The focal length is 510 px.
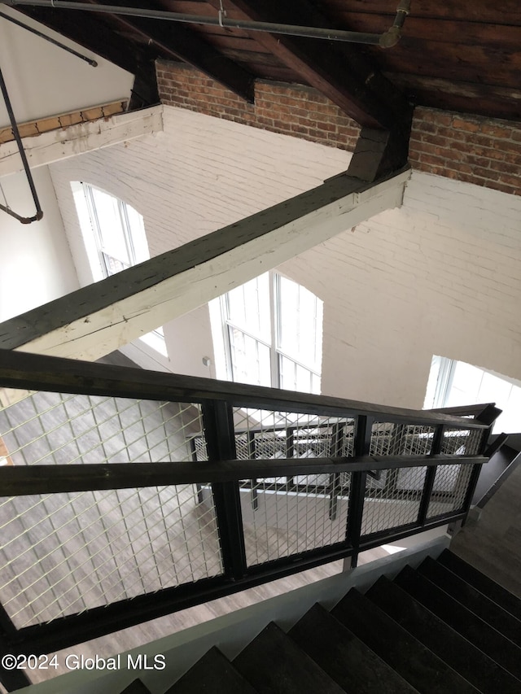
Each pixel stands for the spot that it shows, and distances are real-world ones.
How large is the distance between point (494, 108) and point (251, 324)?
3.89 meters

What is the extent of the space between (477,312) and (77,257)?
21.9 feet

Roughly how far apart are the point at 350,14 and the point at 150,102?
3.17m

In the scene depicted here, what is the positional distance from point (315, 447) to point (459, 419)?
959mm

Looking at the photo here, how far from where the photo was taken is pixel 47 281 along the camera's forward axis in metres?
8.39

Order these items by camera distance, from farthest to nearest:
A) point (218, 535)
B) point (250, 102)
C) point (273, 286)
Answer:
point (273, 286), point (250, 102), point (218, 535)

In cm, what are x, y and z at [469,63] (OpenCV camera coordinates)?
(105, -143, 259)

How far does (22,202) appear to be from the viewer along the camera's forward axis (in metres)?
7.54

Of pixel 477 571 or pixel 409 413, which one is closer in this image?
pixel 409 413

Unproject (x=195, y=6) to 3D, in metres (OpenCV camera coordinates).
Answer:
(-0.43, -2.25, 3.39)

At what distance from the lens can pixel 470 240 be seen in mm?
3607

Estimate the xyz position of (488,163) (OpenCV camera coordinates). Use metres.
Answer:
(1.41, -1.14, 3.19)

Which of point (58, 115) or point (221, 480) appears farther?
point (58, 115)

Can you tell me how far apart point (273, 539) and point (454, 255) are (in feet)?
11.9

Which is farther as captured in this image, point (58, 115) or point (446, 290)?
point (58, 115)

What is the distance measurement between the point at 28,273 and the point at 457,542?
23.7ft

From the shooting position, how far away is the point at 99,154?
664cm

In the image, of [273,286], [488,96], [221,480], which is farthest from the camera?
[273,286]

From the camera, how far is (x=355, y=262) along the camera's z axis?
4.48 meters

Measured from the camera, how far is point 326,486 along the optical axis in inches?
108

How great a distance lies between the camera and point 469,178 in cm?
333

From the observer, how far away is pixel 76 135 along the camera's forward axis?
16.3 ft

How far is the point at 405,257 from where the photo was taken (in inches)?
161
